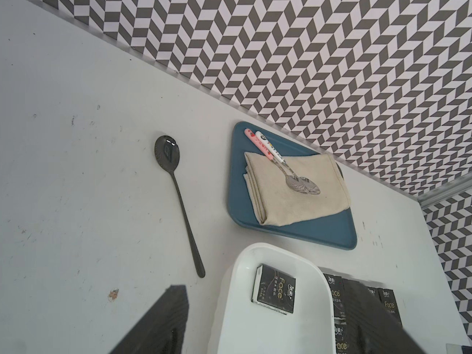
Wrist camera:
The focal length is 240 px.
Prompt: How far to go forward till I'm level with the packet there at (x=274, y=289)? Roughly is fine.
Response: The packet there at (x=274, y=289) is 17 centimeters ahead.

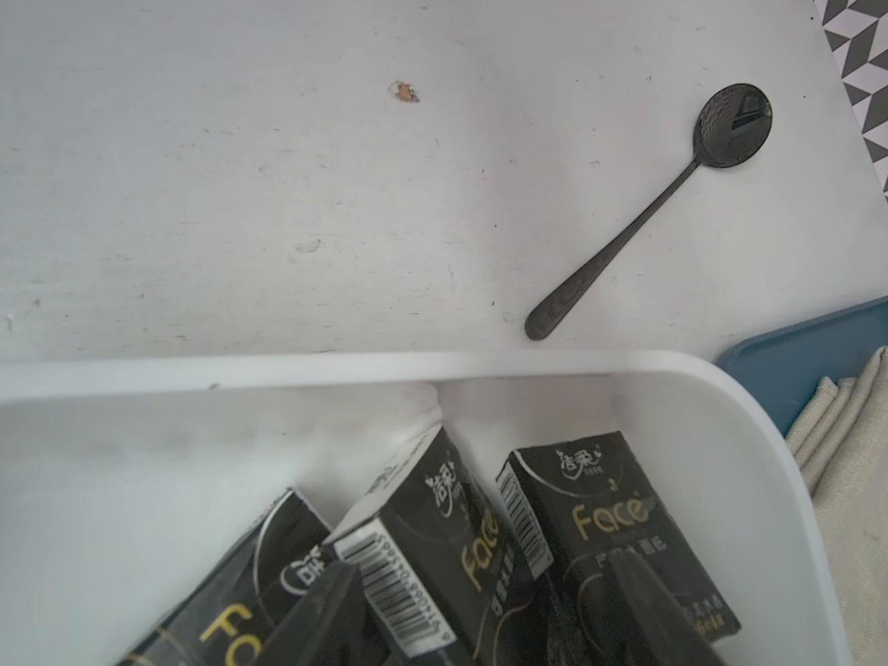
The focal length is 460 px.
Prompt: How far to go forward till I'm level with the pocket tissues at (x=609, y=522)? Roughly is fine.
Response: The pocket tissues at (x=609, y=522) is 2 centimeters ahead.

